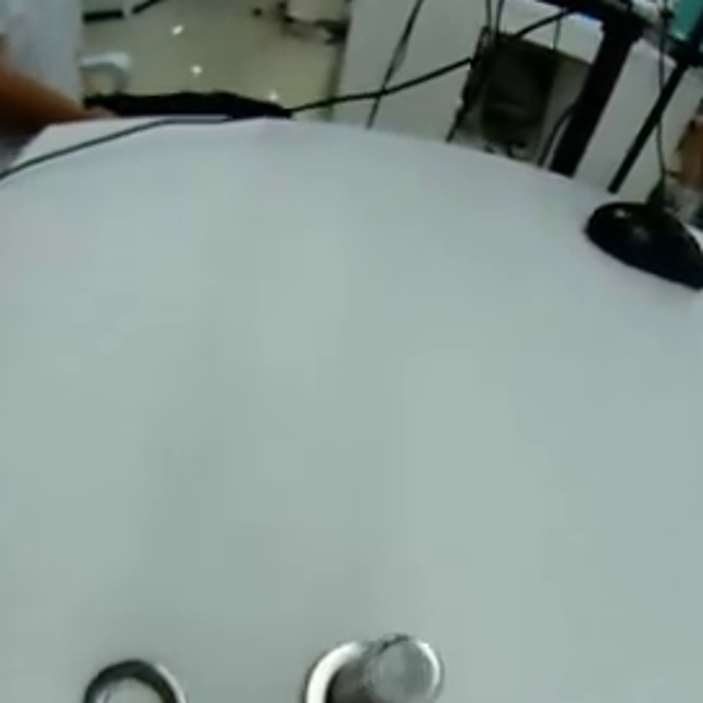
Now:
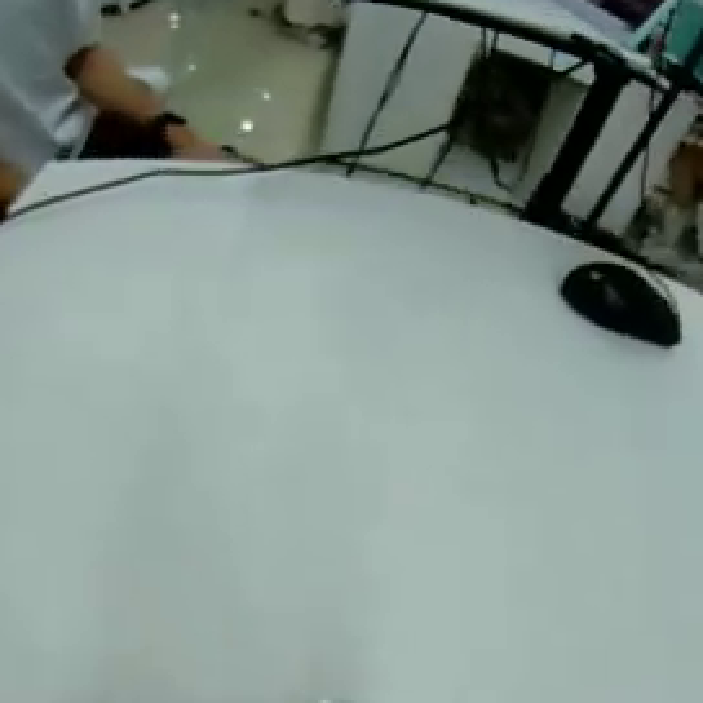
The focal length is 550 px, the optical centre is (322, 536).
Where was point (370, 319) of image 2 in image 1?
[393, 250]
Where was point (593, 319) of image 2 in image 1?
[620, 258]
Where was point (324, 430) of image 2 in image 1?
[349, 353]
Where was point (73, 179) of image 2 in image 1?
[80, 134]
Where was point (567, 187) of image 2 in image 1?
[582, 151]
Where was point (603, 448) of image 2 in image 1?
[646, 381]
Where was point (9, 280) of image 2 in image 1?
[12, 228]
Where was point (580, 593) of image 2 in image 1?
[637, 527]
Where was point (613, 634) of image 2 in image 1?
[675, 573]
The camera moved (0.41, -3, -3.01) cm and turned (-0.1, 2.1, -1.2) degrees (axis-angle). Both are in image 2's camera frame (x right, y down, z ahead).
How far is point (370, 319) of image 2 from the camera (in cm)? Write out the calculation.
Match in image 1: (393, 250)
Lens distortion: too large to triangulate
Estimated depth ≈ 30.0 cm
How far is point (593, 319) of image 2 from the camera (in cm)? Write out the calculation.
Match in image 1: (620, 258)
Lens distortion: too large to triangulate
Estimated depth ≈ 33.6 cm
